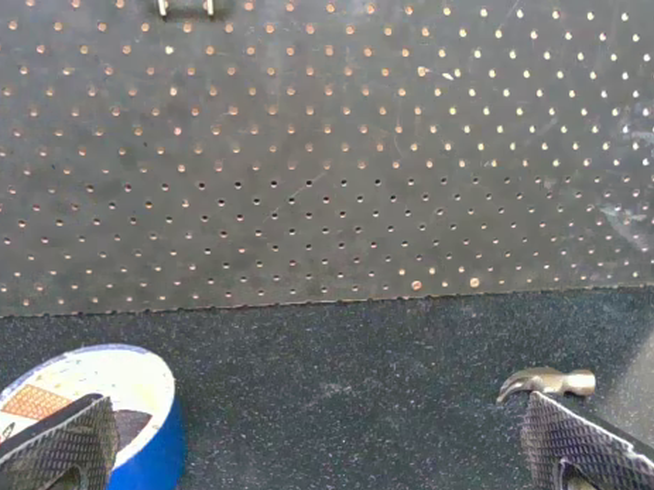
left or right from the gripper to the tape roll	left
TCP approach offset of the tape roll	5.1 inches
